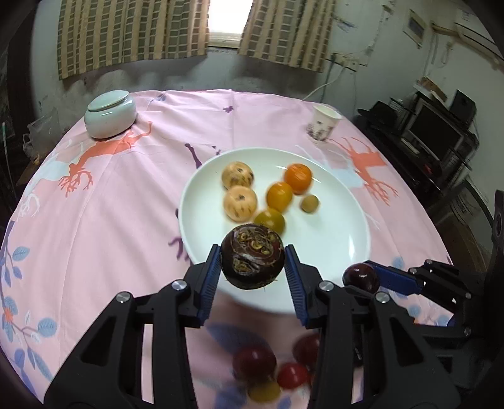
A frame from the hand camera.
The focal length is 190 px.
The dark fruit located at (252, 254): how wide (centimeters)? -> around 3.8 cm
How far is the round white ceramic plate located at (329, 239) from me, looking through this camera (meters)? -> around 0.251 m
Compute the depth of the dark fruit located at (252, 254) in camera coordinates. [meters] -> around 0.106 m
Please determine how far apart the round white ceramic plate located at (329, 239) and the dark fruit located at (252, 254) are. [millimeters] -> around 183 mm
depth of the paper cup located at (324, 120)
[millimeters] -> around 385 mm
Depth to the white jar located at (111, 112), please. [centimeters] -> around 29.9 cm
